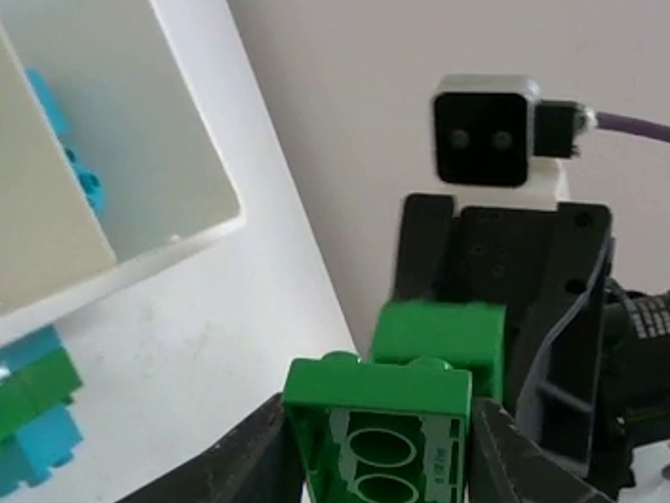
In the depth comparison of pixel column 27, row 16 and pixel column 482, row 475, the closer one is pixel column 482, row 475.
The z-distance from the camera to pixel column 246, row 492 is 9.6 centimeters.
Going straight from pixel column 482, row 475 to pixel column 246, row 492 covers 3.8 centimeters.
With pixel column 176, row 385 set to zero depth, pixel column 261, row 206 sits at 23.2 centimeters.
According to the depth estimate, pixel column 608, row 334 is 32.8 centimeters from the camera.
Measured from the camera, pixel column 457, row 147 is 31.6 centimeters away.
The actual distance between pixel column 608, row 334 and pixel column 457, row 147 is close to 11.0 centimeters.
